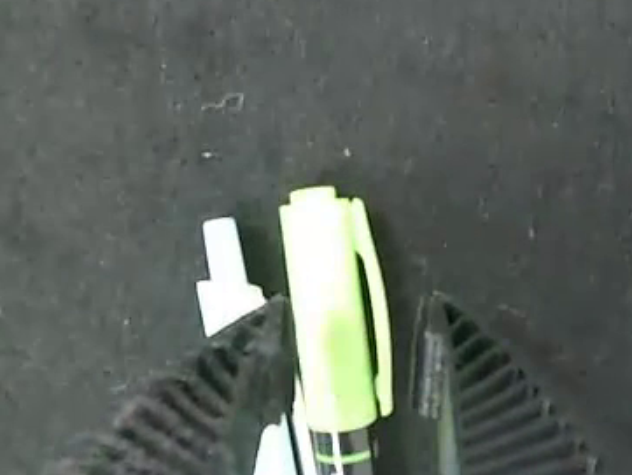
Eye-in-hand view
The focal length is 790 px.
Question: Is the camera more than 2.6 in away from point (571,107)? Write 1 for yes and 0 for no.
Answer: 1

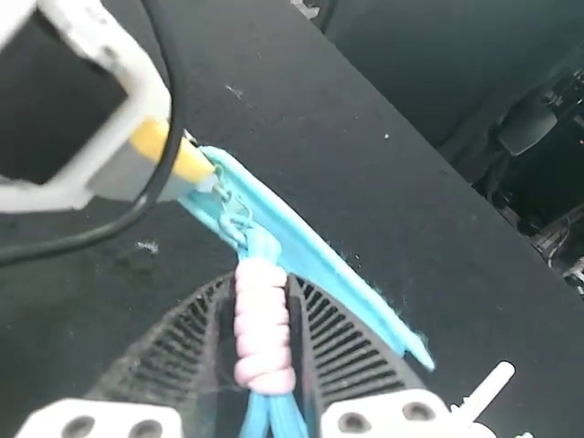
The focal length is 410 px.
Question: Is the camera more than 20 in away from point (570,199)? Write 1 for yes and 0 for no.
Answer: 1

